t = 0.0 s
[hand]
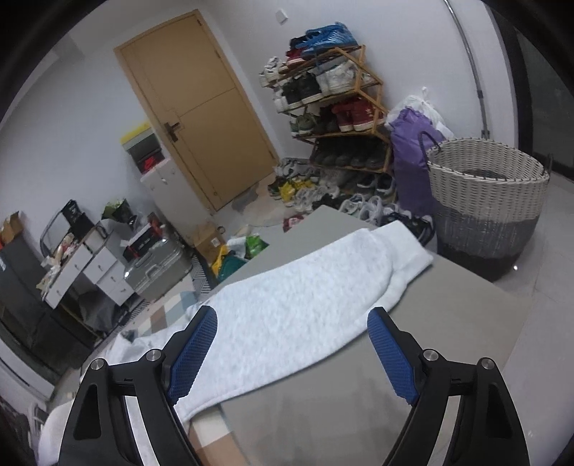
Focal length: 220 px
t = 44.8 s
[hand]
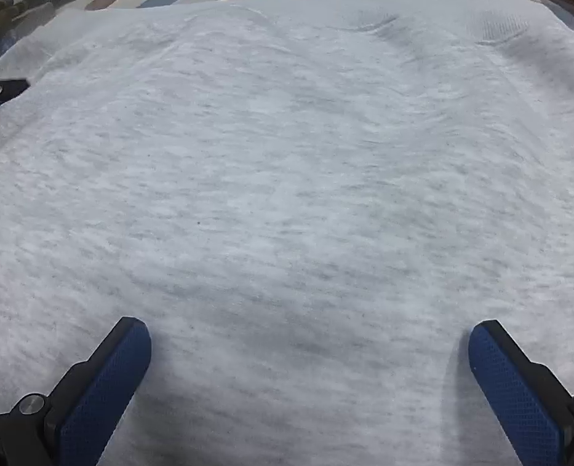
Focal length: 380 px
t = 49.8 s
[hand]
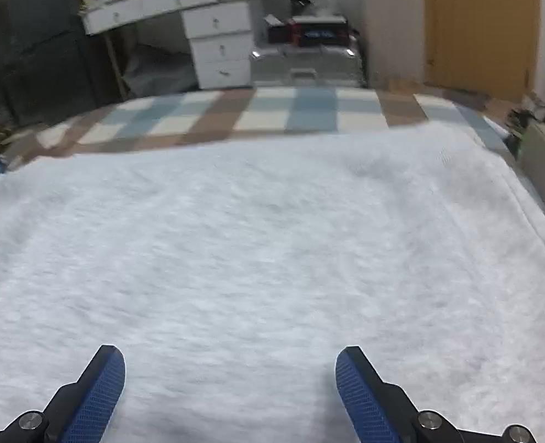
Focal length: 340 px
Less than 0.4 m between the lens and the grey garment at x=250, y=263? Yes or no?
yes
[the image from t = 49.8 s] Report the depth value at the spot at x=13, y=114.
1.87 m
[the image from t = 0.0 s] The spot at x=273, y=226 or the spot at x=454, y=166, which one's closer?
the spot at x=454, y=166
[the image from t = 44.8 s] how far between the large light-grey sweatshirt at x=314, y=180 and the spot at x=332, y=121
0.04 m
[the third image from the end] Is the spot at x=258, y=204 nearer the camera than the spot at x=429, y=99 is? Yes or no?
no
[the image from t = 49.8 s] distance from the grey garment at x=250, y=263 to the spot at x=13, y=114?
2.64 m
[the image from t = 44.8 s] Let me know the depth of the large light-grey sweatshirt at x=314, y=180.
0.14 m
